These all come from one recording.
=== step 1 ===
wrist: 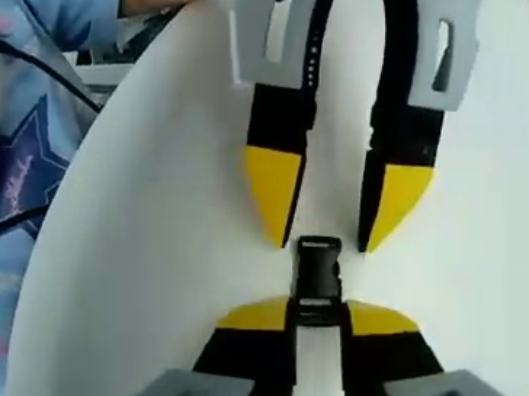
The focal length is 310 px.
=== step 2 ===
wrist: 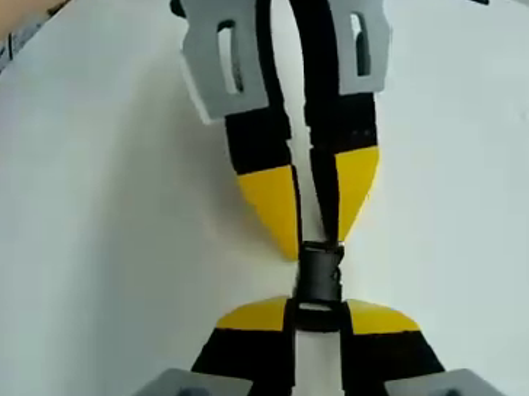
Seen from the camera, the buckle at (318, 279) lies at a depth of 12 centimetres.
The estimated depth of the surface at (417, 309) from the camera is 12 centimetres.
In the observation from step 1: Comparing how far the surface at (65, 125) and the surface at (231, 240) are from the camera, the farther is the surface at (65, 125).
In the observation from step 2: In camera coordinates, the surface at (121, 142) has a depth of 18 centimetres.
